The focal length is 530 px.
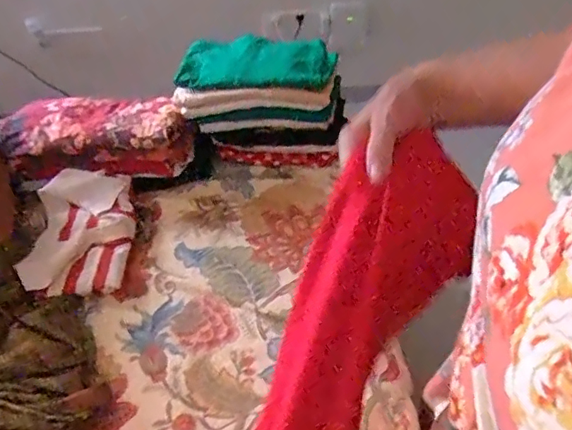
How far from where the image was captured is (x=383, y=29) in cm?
173.9

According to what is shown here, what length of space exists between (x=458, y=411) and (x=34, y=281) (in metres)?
0.627

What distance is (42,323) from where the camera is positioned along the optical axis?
727mm

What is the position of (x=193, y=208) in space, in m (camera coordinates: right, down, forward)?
(-0.155, -0.011, 0.888)

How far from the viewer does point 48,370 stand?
0.682 m

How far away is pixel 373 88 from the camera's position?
5.944 ft

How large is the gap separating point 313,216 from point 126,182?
31.2 centimetres

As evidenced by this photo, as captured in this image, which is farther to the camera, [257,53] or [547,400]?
[257,53]

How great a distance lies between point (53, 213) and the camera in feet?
2.789

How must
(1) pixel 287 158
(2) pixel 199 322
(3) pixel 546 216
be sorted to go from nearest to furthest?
1. (3) pixel 546 216
2. (2) pixel 199 322
3. (1) pixel 287 158

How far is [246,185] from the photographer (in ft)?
2.995

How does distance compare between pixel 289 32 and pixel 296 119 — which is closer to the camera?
pixel 296 119

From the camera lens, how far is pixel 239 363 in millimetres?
714

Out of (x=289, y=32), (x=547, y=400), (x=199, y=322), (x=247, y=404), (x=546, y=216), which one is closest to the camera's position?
(x=547, y=400)

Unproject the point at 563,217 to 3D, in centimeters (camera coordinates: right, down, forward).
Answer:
(12.7, 0.1, 24.2)

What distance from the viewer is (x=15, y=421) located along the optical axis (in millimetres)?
618

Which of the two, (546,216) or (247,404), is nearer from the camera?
(546,216)

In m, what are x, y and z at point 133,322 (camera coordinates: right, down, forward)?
(-0.219, 0.154, 0.759)

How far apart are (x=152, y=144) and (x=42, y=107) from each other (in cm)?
20.2

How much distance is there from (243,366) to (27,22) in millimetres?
1155

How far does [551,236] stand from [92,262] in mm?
687

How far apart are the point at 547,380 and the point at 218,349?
1.823 feet

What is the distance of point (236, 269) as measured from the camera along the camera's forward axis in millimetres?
814
